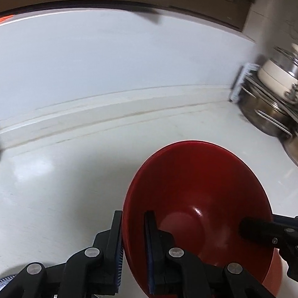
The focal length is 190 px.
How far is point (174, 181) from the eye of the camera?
14.8 cm

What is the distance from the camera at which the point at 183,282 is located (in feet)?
0.186

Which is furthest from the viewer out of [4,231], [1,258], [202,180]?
[4,231]

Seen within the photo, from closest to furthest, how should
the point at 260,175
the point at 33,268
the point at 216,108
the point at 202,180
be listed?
the point at 33,268, the point at 202,180, the point at 260,175, the point at 216,108

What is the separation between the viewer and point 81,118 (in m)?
0.382

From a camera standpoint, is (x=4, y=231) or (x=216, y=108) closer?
(x=4, y=231)

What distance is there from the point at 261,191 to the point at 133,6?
14.20 inches

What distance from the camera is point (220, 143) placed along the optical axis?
448mm

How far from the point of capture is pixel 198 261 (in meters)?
0.067

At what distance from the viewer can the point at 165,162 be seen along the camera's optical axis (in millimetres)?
134

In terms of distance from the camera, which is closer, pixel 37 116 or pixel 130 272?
pixel 130 272

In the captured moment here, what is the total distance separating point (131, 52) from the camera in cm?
35.1

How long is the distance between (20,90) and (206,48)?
0.438 meters

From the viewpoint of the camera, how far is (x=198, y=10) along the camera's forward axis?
0.400 m

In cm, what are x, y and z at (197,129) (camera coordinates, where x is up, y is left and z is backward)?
(5.0, -12.1, -46.9)

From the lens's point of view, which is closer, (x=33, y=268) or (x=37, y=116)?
(x=33, y=268)

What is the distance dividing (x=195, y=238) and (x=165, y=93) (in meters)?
0.385

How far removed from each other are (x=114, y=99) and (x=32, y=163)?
21.9cm

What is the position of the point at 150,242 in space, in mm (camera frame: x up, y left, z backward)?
(-45, -1, -85)

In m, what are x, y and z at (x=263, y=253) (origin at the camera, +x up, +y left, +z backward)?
(-0.076, -0.090, -0.110)

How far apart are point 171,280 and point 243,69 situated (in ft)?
2.085

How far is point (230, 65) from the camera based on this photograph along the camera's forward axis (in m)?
0.522

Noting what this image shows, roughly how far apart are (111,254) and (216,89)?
1.947 feet
